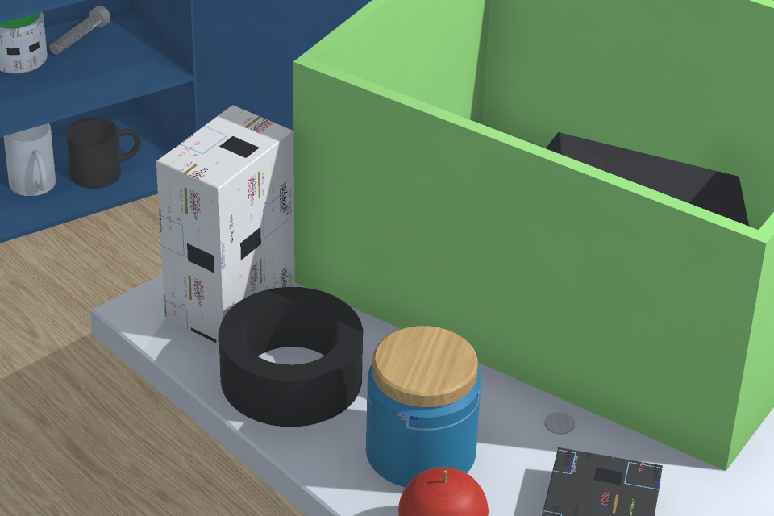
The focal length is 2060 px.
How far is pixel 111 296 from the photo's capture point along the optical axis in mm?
3027

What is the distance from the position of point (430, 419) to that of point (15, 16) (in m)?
1.59

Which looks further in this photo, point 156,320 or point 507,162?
point 156,320

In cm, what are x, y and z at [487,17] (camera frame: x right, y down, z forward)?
(9.0, -21.5, 184.0)

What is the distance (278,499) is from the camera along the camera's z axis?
2.71 metres

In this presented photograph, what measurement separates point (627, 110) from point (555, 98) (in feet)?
0.24

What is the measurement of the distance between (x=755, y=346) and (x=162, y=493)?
4.454 feet

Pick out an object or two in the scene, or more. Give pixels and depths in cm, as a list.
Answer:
- box (226, 218): 158.6 cm

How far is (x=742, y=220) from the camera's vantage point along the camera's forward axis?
1725 millimetres

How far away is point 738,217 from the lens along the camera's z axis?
5.659 feet

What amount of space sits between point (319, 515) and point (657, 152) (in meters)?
0.49

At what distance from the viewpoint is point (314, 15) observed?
2949mm

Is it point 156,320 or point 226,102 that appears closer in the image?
point 156,320

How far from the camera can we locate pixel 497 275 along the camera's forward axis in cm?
158.9

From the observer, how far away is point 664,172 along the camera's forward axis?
1.72 meters

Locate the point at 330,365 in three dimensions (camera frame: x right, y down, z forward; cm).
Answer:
(-4.3, 8.2, 157.4)

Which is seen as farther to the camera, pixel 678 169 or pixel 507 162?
pixel 678 169

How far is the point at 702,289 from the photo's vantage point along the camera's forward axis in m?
1.48
